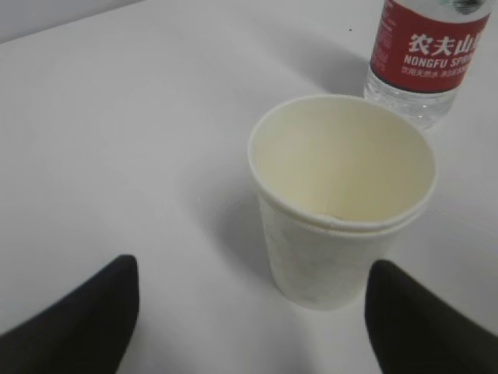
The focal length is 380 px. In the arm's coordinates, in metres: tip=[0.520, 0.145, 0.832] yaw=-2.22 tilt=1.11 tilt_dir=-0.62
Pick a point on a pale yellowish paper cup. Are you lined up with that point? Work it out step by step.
Pale yellowish paper cup: at (343, 169)
Where the gripper would land if lowered vertically: (263, 353)
Offset right in the image ≈ 0.042 m
Offset up in the image ≈ 0.073 m
Image right, in the arm's axes = (cos(yaw), sin(yaw)) = (cos(-2.22), sin(-2.22)) = (-0.605, -0.797)
Image up, in the arm's axes = (-sin(yaw), cos(yaw)) = (0.797, -0.605)
Move = offset right × image right + offset up × image up = 0.042 × (-0.605, -0.797) + 0.073 × (0.797, -0.605) = (0.033, -0.078) m
New position = tip + move = (0.520, 0.145) + (0.033, -0.078) = (0.553, 0.067) m
Distance to move = √(0.033² + (-0.078)²) = 0.085 m
Lined up (within 0.02 m)? 0.085 ≥ 0.02, so no
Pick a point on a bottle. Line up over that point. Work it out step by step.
Bottle: at (428, 38)
Where the gripper would land if lowered vertically: (263, 353)
Offset right in the image ≈ 0.102 m
Offset up in the image ≈ 0.157 m
Image right, in the arm's axes = (cos(yaw), sin(yaw)) = (cos(-2.22), sin(-2.22)) = (-0.605, -0.797)
Image up, in the arm's axes = (-sin(yaw), cos(yaw)) = (0.797, -0.605)
Move = offset right × image right + offset up × image up = 0.102 × (-0.605, -0.797) + 0.157 × (0.797, -0.605) = (0.063, -0.176) m
New position = tip + move = (0.520, 0.145) + (0.063, -0.176) = (0.583, -0.031) m
Distance to move = √(0.063² + (-0.176)²) = 0.187 m
Lined up before moving (within 0.02 m)? 0.187 ≥ 0.02, so no
